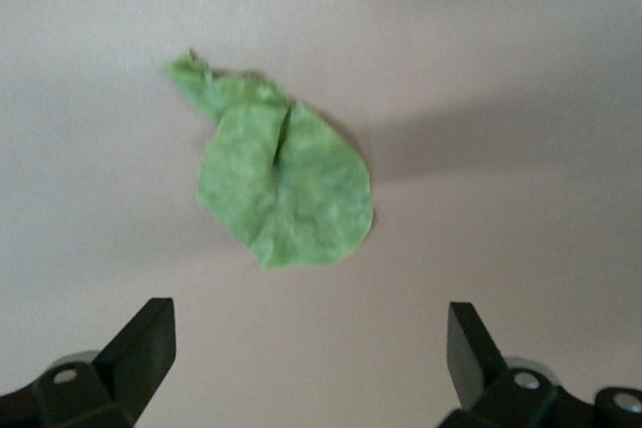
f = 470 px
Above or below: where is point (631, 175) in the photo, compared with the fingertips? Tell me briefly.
Point (631, 175) appears above the fingertips in the photo.
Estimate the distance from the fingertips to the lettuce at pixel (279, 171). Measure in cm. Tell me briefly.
It measures 12.4 centimeters.
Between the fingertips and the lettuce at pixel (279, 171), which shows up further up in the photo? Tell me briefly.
In the photo, the lettuce at pixel (279, 171) appears further up.
